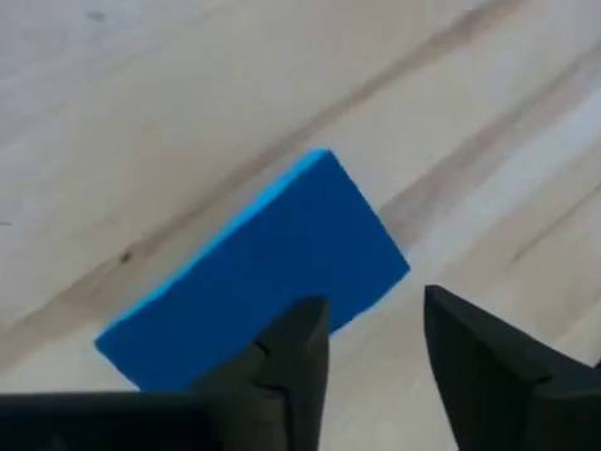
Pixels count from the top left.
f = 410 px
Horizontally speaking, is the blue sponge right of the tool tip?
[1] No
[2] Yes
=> 1
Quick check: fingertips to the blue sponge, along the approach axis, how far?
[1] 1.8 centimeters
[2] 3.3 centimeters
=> 2
